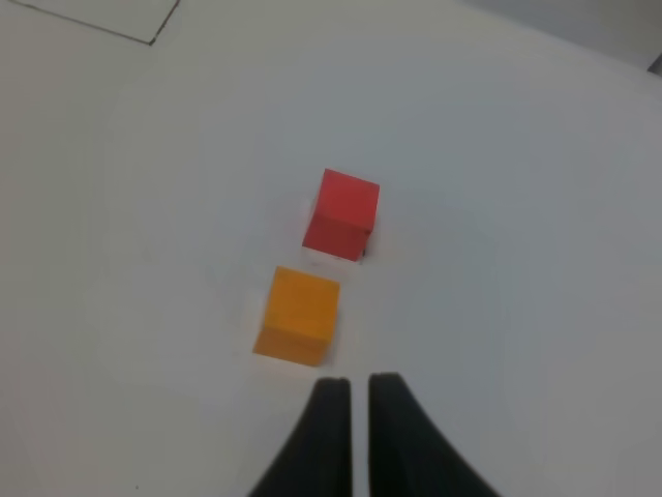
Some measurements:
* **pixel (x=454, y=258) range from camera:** 18 in
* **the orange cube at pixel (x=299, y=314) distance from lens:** 14 in
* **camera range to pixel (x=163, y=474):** 13 in
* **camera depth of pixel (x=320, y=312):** 14 in
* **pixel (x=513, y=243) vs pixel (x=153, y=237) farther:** pixel (x=513, y=243)
